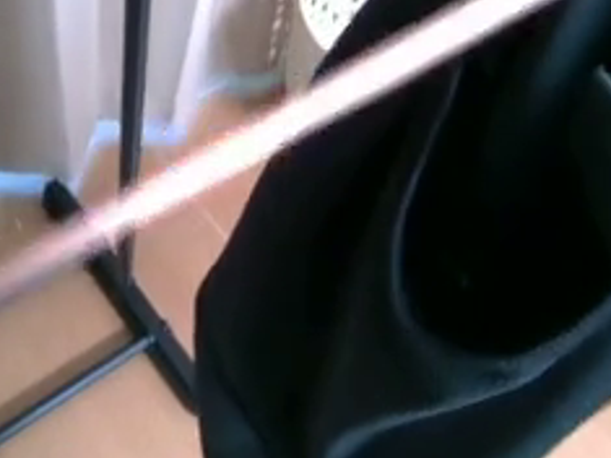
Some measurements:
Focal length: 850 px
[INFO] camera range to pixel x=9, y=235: 1.25 m
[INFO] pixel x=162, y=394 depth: 1.16 m
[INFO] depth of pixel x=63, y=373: 1.16 m
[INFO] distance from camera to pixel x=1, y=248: 1.24 m
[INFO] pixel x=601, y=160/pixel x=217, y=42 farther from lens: pixel x=217, y=42
